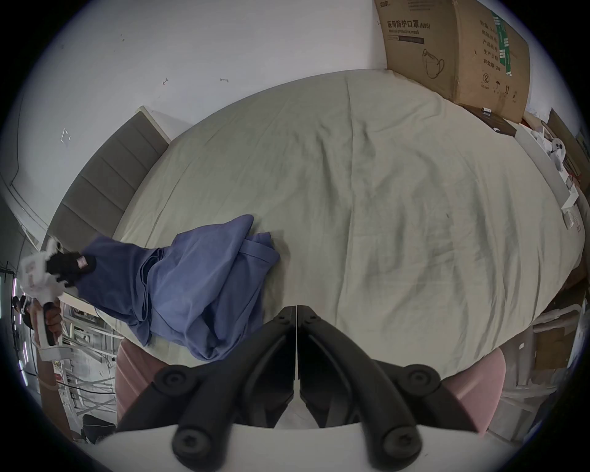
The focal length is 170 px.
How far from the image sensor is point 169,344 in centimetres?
19.0

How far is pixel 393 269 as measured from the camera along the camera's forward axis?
0.163 m

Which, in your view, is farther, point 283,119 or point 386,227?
point 283,119

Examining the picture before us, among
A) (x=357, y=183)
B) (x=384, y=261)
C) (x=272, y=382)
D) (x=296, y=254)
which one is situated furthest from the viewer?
(x=357, y=183)

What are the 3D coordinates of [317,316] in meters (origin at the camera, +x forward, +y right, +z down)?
(0.091, 0.013, 0.045)

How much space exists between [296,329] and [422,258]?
15.7cm

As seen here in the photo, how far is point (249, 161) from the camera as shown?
0.339 metres

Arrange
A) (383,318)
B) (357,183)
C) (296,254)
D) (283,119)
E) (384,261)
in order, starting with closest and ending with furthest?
1. (383,318)
2. (384,261)
3. (296,254)
4. (357,183)
5. (283,119)

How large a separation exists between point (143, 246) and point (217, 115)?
767 mm

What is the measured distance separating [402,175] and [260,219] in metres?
0.219

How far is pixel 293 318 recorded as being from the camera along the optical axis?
0.091 metres

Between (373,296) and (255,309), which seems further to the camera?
(255,309)

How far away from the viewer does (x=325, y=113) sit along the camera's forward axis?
0.364 m

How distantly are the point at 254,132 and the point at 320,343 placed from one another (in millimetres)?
493

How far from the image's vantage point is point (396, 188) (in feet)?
0.678

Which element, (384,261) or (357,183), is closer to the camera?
(384,261)

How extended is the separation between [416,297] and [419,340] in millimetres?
45

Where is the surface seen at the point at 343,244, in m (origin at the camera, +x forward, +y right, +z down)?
(0.193, 0.055, 0.009)

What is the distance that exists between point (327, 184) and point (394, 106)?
33.7cm

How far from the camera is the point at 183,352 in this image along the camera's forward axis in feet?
0.584

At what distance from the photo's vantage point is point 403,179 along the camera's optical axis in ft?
0.689

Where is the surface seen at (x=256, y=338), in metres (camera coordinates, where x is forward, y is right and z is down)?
(0.070, -0.018, 0.047)

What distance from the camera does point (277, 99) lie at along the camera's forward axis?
0.541 metres
